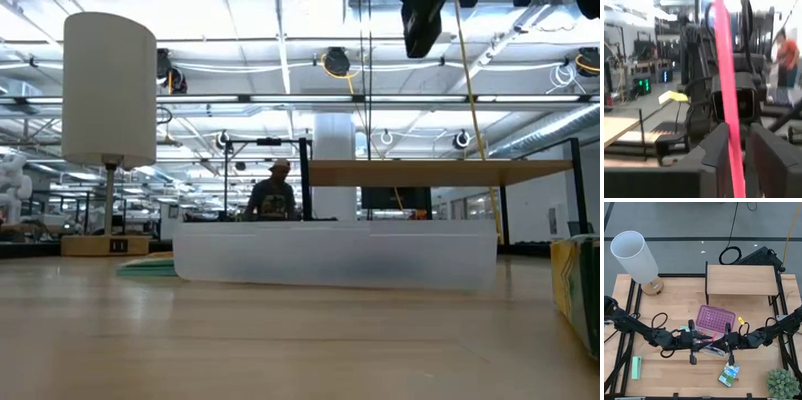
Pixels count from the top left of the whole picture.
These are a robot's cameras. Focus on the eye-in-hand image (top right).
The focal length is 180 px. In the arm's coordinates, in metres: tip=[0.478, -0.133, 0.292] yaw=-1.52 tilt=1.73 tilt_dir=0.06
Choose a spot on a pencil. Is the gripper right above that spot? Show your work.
Pencil: at (725, 77)
Where the gripper would land: (738, 184)
Gap right in the picture ≈ -0.010 m
Gap up in the picture ≈ 0.002 m
Picture right, in the arm's axes = (cos(yaw), sin(yaw)) = (cos(-1.52), sin(-1.52)) = (0.051, -0.999)
Picture up, in the arm's axes = (-sin(yaw), cos(yaw)) = (0.999, 0.051)
Move = gap right × picture right + gap up × picture up = -0.010 × (0.051, -0.999) + 0.002 × (0.999, 0.051) = (0.001, 0.010) m
Goal = tip + move = (0.478, -0.133) + (0.001, 0.010) = (0.479, -0.123) m
Length of the move = √(0.001² + 0.010²) = 0.010 m
Lined up (within 0.02 m)? 0.010 < 0.02, so yes
